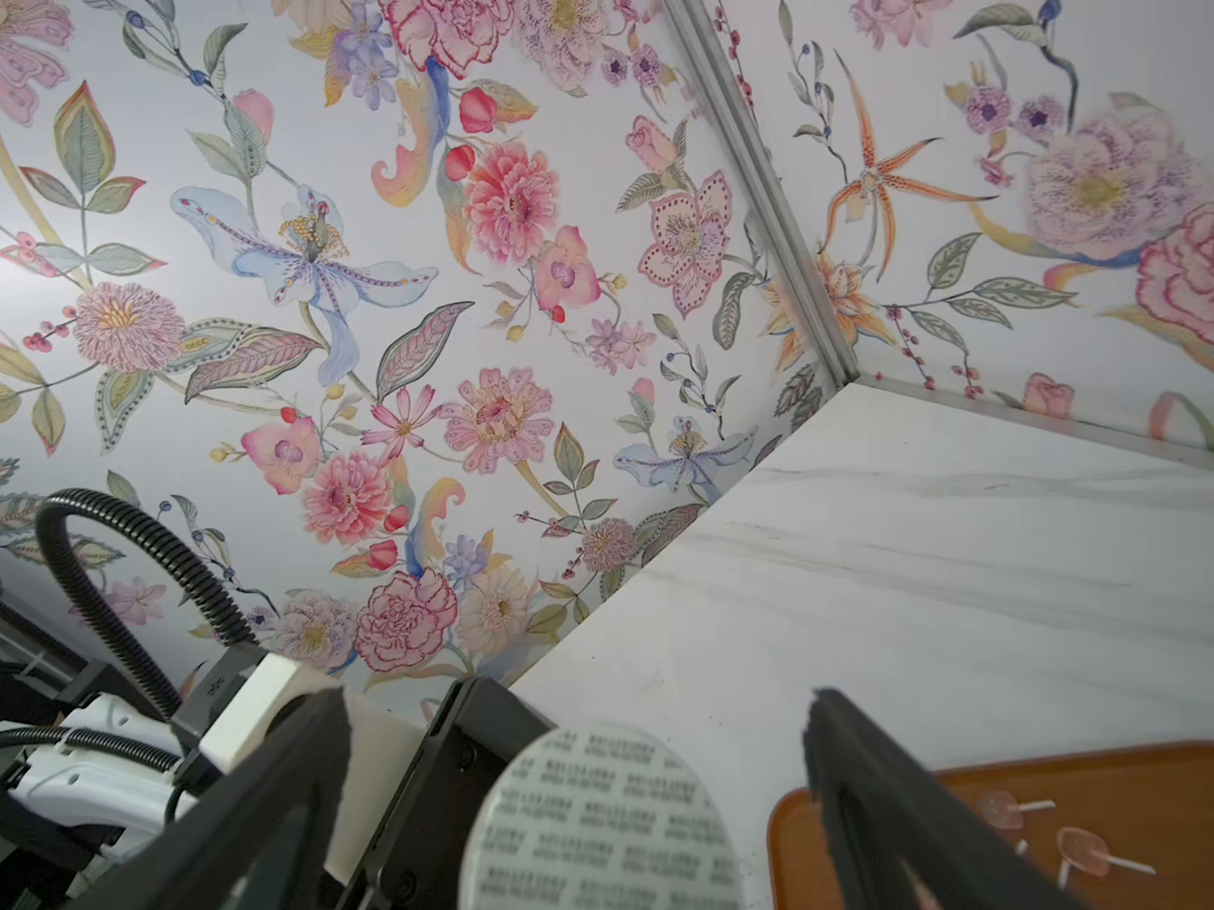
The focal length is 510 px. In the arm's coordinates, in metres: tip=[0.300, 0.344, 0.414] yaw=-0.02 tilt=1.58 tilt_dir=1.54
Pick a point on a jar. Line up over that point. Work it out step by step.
Jar: at (597, 823)
Where the gripper would land: (602, 751)
Gap right in the image ~ -0.003 m
Gap up in the image ~ -0.010 m
Image right, in the arm's axes = (cos(yaw), sin(yaw)) = (cos(-0.02), sin(-0.02)) = (1.000, -0.020)
Image up, in the arm's axes = (-sin(yaw), cos(yaw)) = (0.020, 1.000)
Move = gap right * image right + gap up * image up = -0.003 * (1.000, -0.020) + (-0.010) * (0.020, 1.000) = (-0.003, -0.010) m
Goal = tip + move = (0.300, 0.344) + (-0.003, -0.010) = (0.297, 0.334) m
Length of the move = sqrt((-0.003)**2 + (-0.010)**2) = 0.010 m
Lined up to begin with (within 0.02 m)? 0.010 < 0.02, so yes
